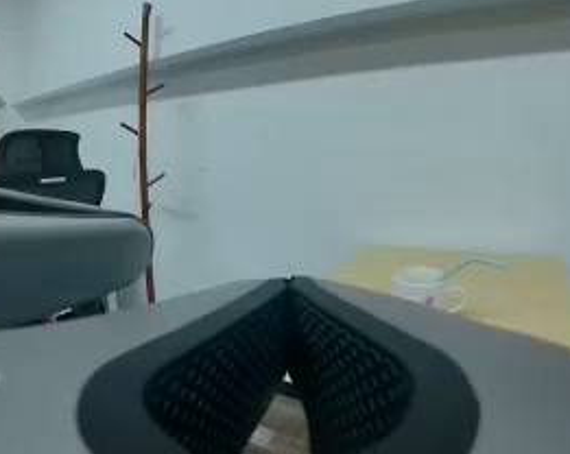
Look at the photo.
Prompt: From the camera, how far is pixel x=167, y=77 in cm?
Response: 140.2 cm

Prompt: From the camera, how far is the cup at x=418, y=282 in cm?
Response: 61.8 cm

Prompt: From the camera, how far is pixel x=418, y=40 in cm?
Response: 84.7 cm

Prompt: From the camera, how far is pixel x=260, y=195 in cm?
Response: 125.7 cm

